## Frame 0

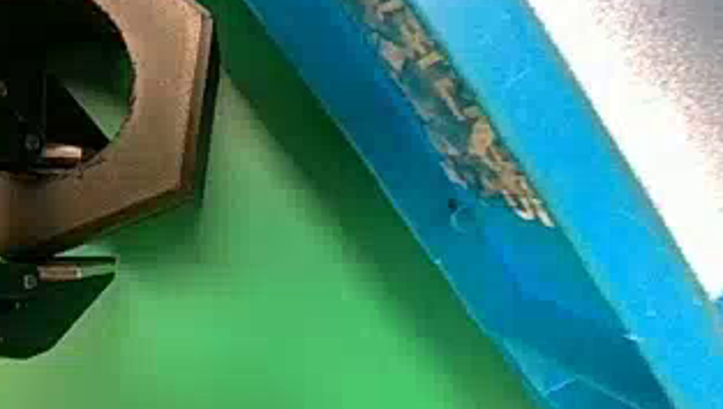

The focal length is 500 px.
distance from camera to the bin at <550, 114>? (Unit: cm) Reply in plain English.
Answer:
From the lens, the bin at <550, 114> is about 9.9 cm away.
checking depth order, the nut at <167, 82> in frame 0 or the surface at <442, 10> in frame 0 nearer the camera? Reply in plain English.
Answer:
Between the nut at <167, 82> in frame 0 and the surface at <442, 10> in frame 0, the one closer to the camera is the surface at <442, 10> in frame 0.
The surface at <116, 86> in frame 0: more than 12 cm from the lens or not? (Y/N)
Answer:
Y
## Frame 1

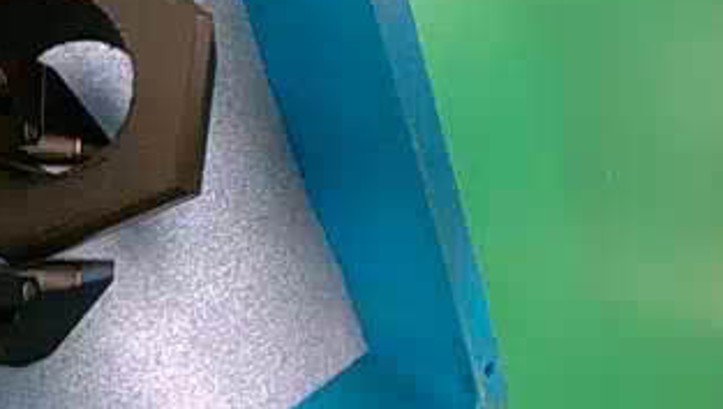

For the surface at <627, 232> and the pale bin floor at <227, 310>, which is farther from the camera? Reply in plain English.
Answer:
Of the surface at <627, 232> and the pale bin floor at <227, 310>, the more remote from the camera is the surface at <627, 232>.
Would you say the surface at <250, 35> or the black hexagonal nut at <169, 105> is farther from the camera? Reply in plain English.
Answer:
Out of the surface at <250, 35> and the black hexagonal nut at <169, 105>, the one further from the camera is the surface at <250, 35>.
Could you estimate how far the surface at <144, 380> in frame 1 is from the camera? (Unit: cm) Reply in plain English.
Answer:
The distance between the lens and the surface at <144, 380> in frame 1 is 23.2 cm.
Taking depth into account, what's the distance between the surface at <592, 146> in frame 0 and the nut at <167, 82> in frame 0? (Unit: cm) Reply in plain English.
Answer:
A string stretched from the surface at <592, 146> in frame 0 to the nut at <167, 82> in frame 0 would measure 10.1 cm.
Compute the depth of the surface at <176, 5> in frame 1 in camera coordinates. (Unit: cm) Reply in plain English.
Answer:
Looking through the camera, the surface at <176, 5> in frame 1 is about 13.4 cm away.
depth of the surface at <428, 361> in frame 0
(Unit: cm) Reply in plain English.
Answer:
The camera sees the surface at <428, 361> in frame 0 at a depth of 21.0 cm.
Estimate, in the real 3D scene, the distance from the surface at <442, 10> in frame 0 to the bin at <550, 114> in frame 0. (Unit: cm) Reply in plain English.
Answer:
The real-world distance between the surface at <442, 10> in frame 0 and the bin at <550, 114> in frame 0 is approximately 2.9 cm.
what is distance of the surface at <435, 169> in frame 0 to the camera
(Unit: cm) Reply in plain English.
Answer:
The surface at <435, 169> in frame 0 appears at a camera distance of 19.0 cm.
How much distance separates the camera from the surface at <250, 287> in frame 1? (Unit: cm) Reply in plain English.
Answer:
From where the picture was taken, the surface at <250, 287> in frame 1 is about 26.3 cm away.
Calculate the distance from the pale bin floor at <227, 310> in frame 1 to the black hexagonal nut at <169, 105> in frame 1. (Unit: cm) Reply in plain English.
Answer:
distance from the pale bin floor at <227, 310> in frame 1 to the black hexagonal nut at <169, 105> in frame 1 is roughly 14.8 cm
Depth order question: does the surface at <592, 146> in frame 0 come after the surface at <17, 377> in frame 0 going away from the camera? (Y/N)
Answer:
N
